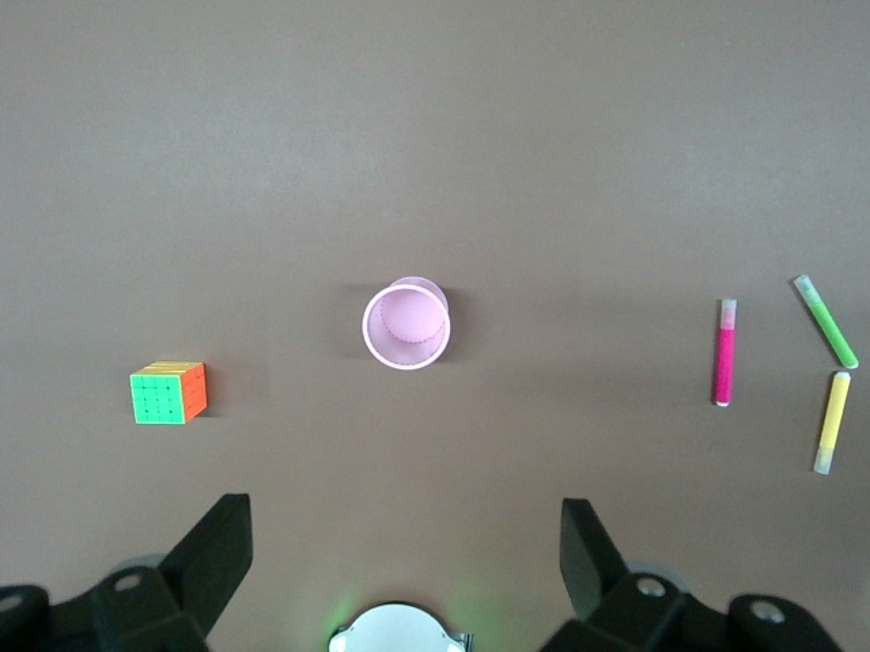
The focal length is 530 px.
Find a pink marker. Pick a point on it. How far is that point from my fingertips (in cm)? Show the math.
Where the fingertips would meet: pixel (405, 530), depth ≈ 16.4 cm
Pink marker: pixel (729, 304), depth ≈ 62.1 cm
Forward = object depth − fingertip depth = 62.1 − 16.4 = 45.7 cm
Right of the fingertips ≈ 35.5 cm
Down from the fingertips ≈ -9.4 cm
Total distance = √(forward² + right² + down²) = √(45.7² + 35.5² + (-9.4)²) = 58.6 cm
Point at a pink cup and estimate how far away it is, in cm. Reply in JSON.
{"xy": [405, 319], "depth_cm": 63.0}
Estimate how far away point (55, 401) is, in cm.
67.4
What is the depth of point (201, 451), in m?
0.684
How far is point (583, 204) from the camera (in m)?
0.604
